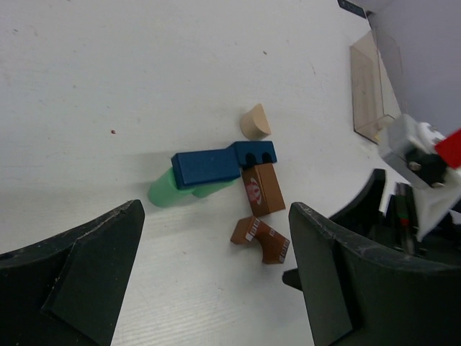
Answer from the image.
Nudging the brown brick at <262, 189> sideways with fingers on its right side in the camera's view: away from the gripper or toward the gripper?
toward the gripper
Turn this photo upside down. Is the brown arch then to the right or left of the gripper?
left
